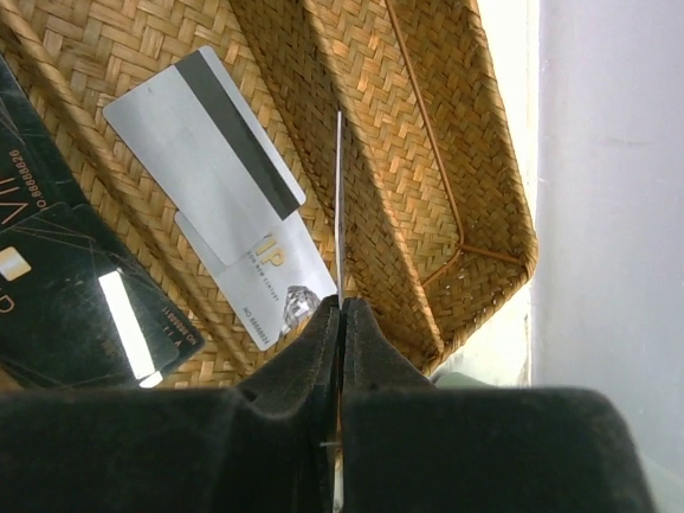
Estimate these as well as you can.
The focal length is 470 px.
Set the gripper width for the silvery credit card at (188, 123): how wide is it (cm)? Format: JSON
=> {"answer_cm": 5.3}
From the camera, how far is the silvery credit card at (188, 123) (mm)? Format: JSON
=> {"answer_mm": 202}
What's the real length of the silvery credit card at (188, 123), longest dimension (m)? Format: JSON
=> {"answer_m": 0.084}
